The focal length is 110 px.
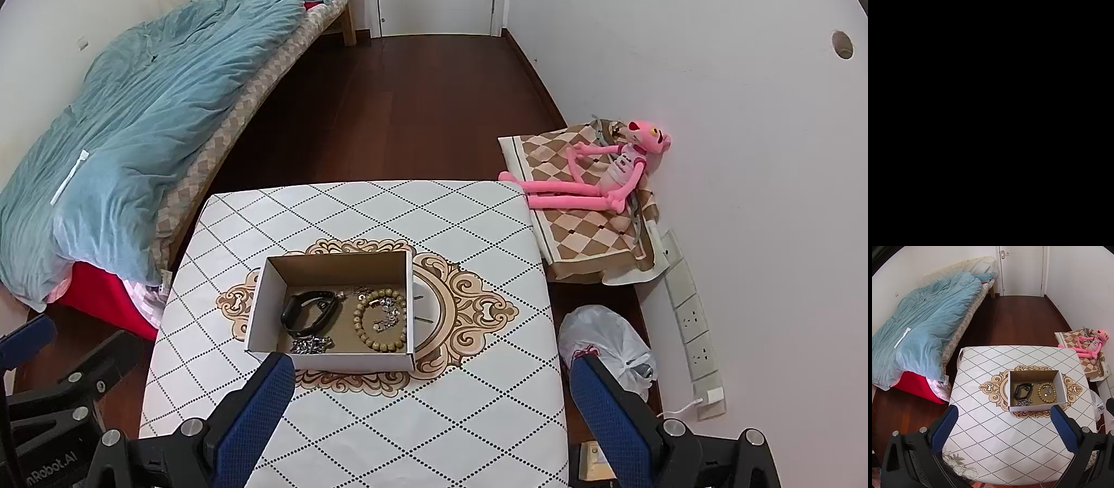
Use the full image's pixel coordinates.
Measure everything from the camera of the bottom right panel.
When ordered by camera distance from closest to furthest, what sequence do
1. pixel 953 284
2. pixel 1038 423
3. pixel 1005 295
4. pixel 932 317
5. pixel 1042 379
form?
pixel 1038 423 → pixel 1042 379 → pixel 932 317 → pixel 953 284 → pixel 1005 295

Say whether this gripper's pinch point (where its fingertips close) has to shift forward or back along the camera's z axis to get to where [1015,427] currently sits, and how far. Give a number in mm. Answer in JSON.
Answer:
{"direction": "forward", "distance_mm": 196}

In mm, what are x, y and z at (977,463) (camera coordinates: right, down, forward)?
(-59, 305, 264)

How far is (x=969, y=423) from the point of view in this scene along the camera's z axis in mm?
352

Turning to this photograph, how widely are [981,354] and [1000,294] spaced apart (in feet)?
7.034

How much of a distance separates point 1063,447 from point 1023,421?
0.584 feet

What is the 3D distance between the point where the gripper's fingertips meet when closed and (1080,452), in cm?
9.9

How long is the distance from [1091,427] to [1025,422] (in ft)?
0.876

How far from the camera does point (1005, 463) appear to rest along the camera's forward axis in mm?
258

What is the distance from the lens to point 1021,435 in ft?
1.002

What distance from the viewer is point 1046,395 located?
1.210 ft

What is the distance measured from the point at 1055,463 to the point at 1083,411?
0.713 feet

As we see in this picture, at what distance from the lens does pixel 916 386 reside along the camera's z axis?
57.7 cm

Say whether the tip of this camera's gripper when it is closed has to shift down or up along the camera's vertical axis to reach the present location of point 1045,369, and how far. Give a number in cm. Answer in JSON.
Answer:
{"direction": "up", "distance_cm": 3.3}

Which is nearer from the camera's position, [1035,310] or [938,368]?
[938,368]

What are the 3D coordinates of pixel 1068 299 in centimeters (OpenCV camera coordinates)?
(94.1, -89.9, 105.1)

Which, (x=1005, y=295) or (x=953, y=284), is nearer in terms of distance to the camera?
(x=953, y=284)

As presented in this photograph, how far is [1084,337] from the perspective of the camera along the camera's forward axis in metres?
0.709

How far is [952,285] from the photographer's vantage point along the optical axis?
4.089ft

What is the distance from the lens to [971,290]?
88.3cm

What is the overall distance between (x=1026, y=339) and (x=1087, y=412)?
1031 mm

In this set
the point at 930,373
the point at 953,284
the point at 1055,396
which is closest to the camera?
the point at 1055,396

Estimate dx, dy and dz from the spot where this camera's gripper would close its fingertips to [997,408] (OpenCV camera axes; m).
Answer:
(0.002, 0.101, 0.244)

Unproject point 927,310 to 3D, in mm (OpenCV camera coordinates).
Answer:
(-572, -486, 777)

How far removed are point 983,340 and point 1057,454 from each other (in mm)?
1214

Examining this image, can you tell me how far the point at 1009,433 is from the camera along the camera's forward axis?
1.039 feet

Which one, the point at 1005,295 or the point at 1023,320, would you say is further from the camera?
the point at 1005,295
